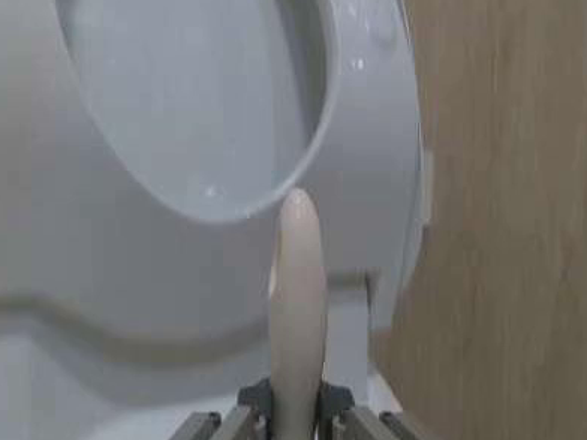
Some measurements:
Q1. Who's closer to the camera, the point at [375, 280] or the toilet brush seen at [297, 316]? Return JSON.
A1. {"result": "toilet brush seen at [297, 316]"}

Q2. How far off is the point at [544, 26] from whoever took this picture in millimetres? Return JSON.
A2. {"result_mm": 695}

Q3. What's the distance to the point at [12, 250] from the camera position in millimetres? Return JSON.
A3. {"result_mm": 258}

Q4. Please verify whether the lens is less than 200 millimetres from the point at [147, 252]. Return JSON.
A4. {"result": false}

Q5. Does the point at [478, 341] lie beyond 1000 millimetres of the camera? Return JSON.
A5. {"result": false}

Q6. Okay, the point at [559, 62] versus the point at [50, 410]: which one's closer to the camera? Return JSON.
A6. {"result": "point at [50, 410]"}

